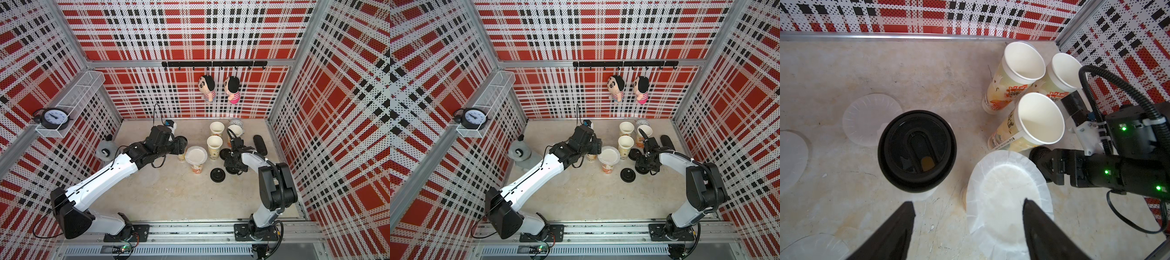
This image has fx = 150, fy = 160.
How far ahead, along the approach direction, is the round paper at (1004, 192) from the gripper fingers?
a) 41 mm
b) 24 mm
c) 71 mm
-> c
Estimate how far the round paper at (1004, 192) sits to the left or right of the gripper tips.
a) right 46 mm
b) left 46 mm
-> a
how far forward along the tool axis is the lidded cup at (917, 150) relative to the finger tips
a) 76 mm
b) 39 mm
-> a
